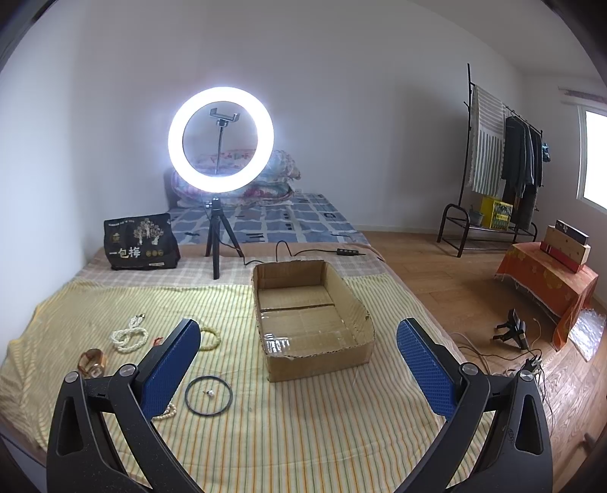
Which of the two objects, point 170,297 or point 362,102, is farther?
point 362,102

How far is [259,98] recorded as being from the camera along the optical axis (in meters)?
1.452

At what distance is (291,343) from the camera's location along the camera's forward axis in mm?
371

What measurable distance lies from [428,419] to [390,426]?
0.197 ft

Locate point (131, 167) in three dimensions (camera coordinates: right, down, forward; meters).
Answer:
(-0.740, -0.375, 0.787)

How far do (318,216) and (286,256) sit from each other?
564 millimetres

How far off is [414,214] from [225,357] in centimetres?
210.3

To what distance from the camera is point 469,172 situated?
146.9cm

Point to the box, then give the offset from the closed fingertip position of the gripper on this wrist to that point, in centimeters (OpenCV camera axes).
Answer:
(315, 356), offset (2.1, 10.2, 15.9)

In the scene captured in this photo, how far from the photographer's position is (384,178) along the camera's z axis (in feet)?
5.970

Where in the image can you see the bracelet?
[213,339]

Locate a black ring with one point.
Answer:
(208, 391)

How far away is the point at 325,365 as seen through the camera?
0.999ft

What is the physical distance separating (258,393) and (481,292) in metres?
1.441

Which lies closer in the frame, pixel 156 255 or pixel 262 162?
pixel 262 162

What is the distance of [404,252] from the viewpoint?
161.4cm

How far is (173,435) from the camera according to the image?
0.197m

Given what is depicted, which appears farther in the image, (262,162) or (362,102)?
(362,102)

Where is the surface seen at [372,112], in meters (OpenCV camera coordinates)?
(0.592, -1.119, 1.562)

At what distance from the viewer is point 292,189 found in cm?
132.2

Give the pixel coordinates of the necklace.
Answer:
(129,335)
